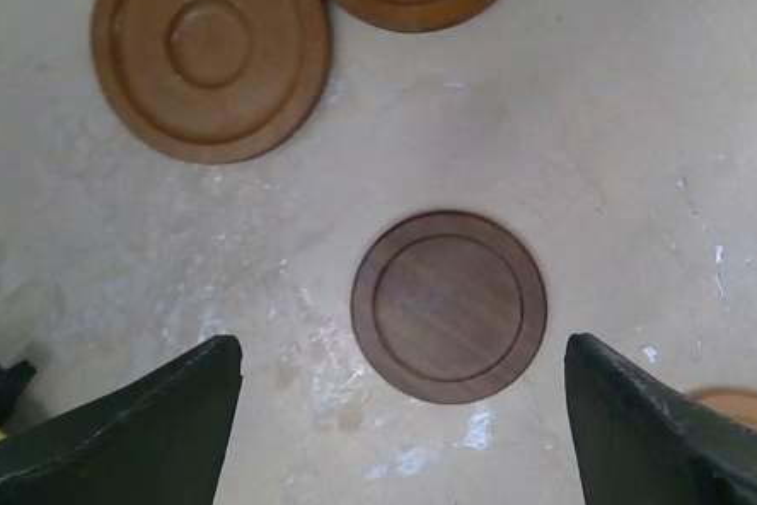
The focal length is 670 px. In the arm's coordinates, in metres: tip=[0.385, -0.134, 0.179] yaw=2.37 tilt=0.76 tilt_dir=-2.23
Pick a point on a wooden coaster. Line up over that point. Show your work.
Wooden coaster: at (212, 31)
Where the gripper would land: (453, 266)
Offset right in the image ≈ -0.108 m
Offset up in the image ≈ 0.105 m
Image right, in the arm's axes = (cos(yaw), sin(yaw)) = (cos(2.37), sin(2.37)) = (-0.717, 0.697)
Image up, in the arm's axes = (-sin(yaw), cos(yaw)) = (-0.697, -0.717)
Move = offset right × image right + offset up × image up = -0.108 × (-0.717, 0.697) + 0.105 × (-0.697, -0.717) = (0.004, -0.151) m
Target = tip + move = (0.385, -0.134) + (0.004, -0.151) = (0.389, -0.285) m
Distance to move = √(0.004² + (-0.151)²) = 0.151 m
Lined up before the move (within 0.02 m)? 0.151 ≥ 0.02, so no
